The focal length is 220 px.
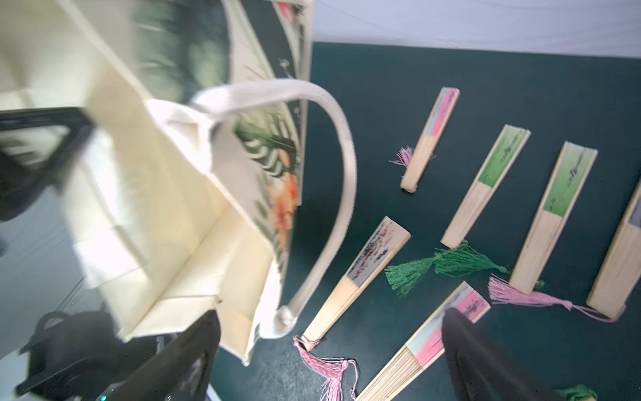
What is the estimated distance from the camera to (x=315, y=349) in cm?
31.9

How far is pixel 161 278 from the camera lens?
22.6cm

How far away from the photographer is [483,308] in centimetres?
28.0

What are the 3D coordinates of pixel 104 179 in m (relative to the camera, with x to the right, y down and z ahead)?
(-0.181, -0.014, 0.186)

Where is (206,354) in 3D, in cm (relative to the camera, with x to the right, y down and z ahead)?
(-4.6, 5.7, 8.9)

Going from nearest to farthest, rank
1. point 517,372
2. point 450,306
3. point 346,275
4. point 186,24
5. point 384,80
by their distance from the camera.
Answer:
point 517,372
point 186,24
point 450,306
point 346,275
point 384,80

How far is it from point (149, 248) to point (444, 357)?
347 mm

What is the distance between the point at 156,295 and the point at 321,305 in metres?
0.213

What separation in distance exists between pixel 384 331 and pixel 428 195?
204 mm

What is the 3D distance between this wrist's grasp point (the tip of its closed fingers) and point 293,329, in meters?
0.282

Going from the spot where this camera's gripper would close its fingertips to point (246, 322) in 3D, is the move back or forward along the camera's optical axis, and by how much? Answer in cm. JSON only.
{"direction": "forward", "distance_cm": 12.5}

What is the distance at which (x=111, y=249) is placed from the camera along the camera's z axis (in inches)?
7.46

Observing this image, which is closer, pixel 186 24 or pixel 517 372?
pixel 517 372

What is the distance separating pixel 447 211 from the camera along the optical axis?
346mm

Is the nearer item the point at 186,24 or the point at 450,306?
the point at 186,24

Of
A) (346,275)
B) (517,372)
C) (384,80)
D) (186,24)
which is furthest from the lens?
(384,80)

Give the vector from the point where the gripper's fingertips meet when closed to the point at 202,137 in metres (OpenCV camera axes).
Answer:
(-0.058, -0.077, 0.012)

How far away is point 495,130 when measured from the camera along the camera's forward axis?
1.250 feet

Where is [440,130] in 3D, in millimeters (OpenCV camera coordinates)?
(218, -115, 412)

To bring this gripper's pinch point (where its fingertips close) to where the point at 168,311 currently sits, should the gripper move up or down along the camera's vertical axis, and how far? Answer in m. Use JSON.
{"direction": "down", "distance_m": 0.049}

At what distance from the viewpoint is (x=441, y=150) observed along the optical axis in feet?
1.298

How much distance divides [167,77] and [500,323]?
38.4 cm

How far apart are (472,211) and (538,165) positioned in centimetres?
11.7

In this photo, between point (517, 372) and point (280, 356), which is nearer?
point (517, 372)

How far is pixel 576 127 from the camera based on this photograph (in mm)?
342

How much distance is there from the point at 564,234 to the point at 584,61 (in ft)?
1.042

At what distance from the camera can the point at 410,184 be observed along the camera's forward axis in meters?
0.380
